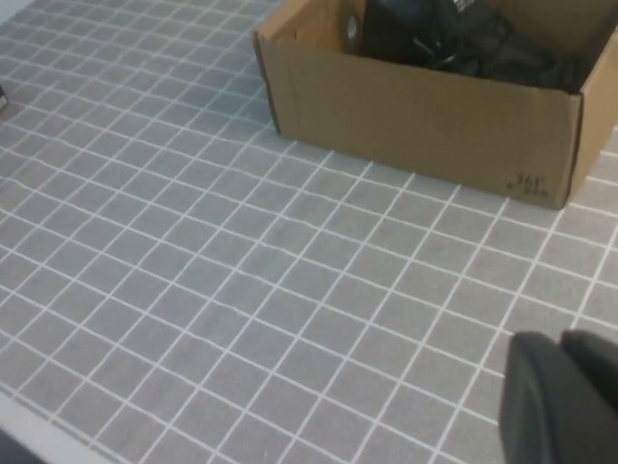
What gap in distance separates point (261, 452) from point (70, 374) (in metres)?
0.195

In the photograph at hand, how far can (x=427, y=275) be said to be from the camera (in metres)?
0.596

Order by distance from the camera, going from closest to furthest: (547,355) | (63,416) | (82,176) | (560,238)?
(547,355) → (63,416) → (560,238) → (82,176)

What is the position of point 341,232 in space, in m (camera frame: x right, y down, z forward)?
(0.031, 0.001, 0.649)

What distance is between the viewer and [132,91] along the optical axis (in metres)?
0.885

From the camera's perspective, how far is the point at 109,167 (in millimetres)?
781

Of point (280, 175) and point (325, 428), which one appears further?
point (280, 175)

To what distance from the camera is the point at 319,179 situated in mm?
707

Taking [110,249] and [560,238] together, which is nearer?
[560,238]

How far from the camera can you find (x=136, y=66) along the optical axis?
926mm

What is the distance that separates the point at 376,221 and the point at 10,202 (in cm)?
42.1

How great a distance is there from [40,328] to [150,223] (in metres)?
0.152

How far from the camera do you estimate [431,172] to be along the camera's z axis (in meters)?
0.677

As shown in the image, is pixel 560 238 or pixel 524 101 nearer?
pixel 524 101

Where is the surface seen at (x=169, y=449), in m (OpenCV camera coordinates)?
(-0.108, 0.169, 0.517)

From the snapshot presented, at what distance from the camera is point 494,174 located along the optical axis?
2.081 ft

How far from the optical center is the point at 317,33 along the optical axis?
0.753 meters

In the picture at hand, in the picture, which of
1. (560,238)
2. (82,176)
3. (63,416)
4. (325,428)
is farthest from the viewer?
(82,176)

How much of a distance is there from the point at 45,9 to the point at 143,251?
0.622 metres

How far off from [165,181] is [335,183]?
0.633 feet

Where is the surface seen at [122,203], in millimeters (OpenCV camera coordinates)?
(-202, -31, 732)

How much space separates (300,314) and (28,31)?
0.737m

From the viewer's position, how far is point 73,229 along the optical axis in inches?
28.17
